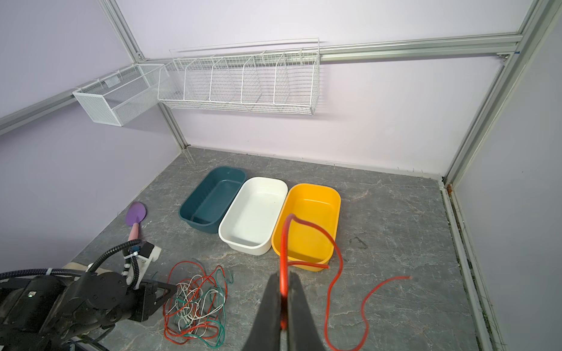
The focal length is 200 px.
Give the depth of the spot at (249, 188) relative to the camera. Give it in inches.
28.7 inches
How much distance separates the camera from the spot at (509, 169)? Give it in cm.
45.7 centimetres
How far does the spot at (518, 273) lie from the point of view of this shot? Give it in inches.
15.9 inches
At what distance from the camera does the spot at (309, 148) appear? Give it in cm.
84.8 centimetres
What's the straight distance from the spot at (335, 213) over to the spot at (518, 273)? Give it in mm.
388 millimetres
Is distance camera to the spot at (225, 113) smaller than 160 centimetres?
yes
